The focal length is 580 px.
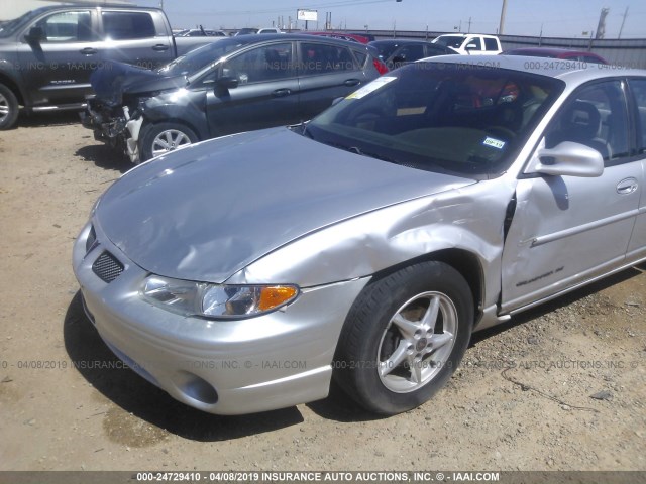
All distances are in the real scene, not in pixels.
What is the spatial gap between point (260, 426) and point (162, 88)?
4.96 m

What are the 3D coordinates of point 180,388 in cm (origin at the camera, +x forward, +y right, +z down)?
(240, -59, 61)

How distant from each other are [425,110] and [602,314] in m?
1.86

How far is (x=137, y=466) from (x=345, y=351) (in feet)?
3.26

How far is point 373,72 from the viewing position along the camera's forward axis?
26.2 feet

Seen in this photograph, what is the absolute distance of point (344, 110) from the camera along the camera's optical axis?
3832mm

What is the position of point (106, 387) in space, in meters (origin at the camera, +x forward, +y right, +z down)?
(2.91, -1.09, 0.73)

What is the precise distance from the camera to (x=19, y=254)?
4.39m

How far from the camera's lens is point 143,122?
6555mm

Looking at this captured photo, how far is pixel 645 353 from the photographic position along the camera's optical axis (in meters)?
3.49

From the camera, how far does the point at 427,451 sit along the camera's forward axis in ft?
8.57

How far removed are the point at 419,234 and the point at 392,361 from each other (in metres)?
0.61

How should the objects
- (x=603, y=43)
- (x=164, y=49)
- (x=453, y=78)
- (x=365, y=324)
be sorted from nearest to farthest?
(x=365, y=324) < (x=453, y=78) < (x=164, y=49) < (x=603, y=43)

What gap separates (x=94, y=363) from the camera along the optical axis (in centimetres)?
309

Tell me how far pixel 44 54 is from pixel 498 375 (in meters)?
8.65

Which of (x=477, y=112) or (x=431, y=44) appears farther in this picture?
(x=431, y=44)

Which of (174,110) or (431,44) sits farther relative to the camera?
(431,44)

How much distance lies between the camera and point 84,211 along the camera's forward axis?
5.38 metres

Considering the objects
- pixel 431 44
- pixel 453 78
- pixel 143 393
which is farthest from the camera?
pixel 431 44

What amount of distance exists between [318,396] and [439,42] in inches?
700

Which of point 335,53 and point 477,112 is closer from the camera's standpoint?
point 477,112

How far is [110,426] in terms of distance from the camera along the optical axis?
2654 millimetres

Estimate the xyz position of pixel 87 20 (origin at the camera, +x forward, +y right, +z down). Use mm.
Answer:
(9430, -3829, -3599)
